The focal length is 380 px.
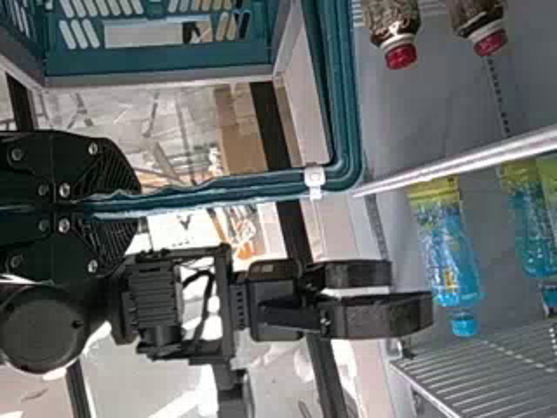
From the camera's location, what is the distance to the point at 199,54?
428mm

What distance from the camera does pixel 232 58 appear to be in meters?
0.43

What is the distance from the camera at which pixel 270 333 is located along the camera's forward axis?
0.999 ft

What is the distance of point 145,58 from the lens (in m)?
0.41

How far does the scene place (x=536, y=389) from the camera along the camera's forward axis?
524mm

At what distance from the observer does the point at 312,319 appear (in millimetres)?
279

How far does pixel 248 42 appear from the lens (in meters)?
0.43

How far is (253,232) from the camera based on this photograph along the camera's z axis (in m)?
1.43

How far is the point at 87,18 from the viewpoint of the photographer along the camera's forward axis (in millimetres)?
370
